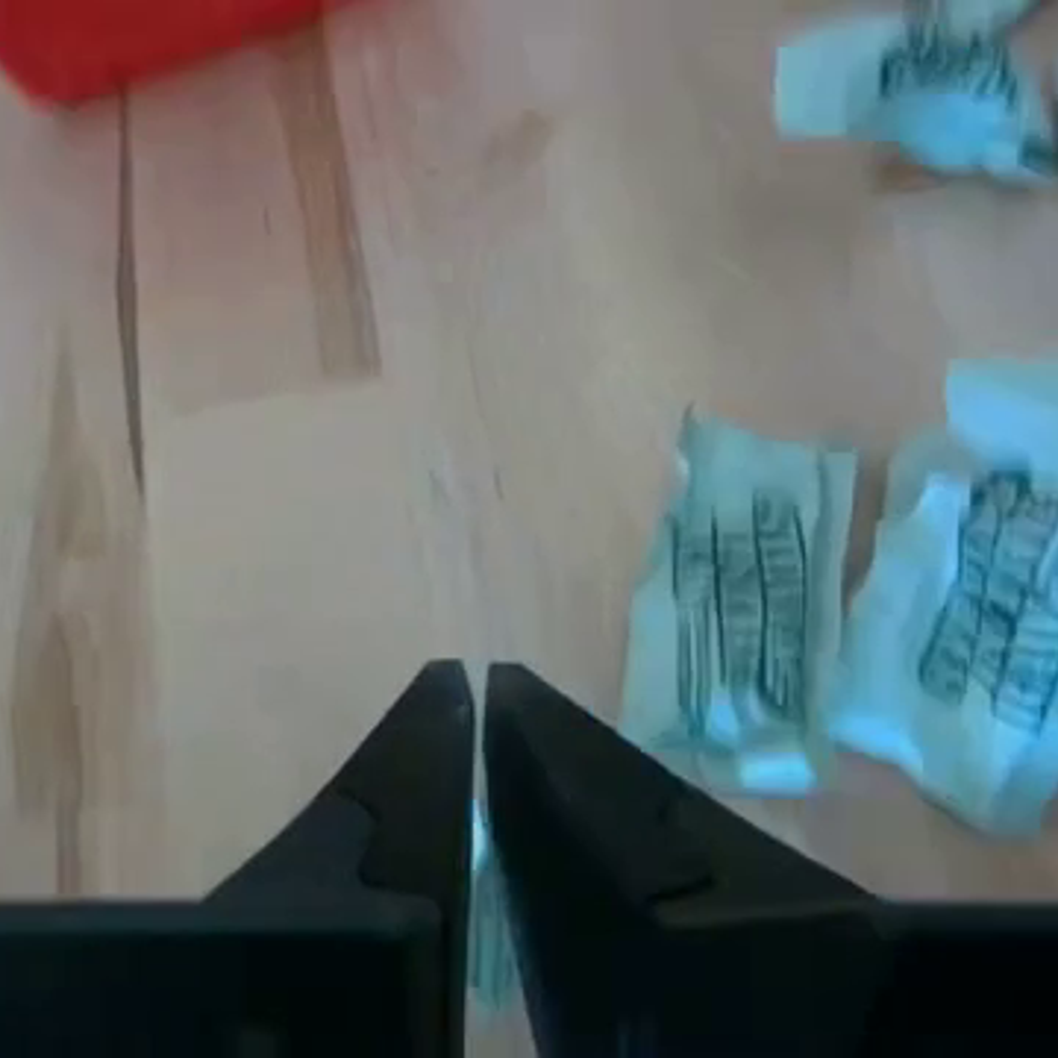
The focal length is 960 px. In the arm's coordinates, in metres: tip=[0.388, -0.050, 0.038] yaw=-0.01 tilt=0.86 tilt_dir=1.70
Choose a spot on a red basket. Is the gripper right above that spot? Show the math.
Red basket: pixel (72, 45)
Going straight down, the gripper lands at: (494, 769)
Gap right in the image ≈ -0.073 m
Gap up in the image ≈ 0.138 m
Image right, in the arm's axes = (cos(yaw), sin(yaw)) = (cos(-0.01), sin(-0.01)) = (1.000, -0.010)
Image up, in the arm's axes = (-sin(yaw), cos(yaw)) = (0.010, 1.000)
Move = gap right × image right + gap up × image up = -0.073 × (1.000, -0.010) + 0.138 × (0.010, 1.000) = (-0.072, 0.139) m
Goal = tip + move = (0.388, -0.050) + (-0.072, 0.139) = (0.316, 0.089) m
Distance to move = √((-0.072)² + 0.139²) = 0.157 m
Lined up (within 0.02 m)? 0.157 ≥ 0.02, so no
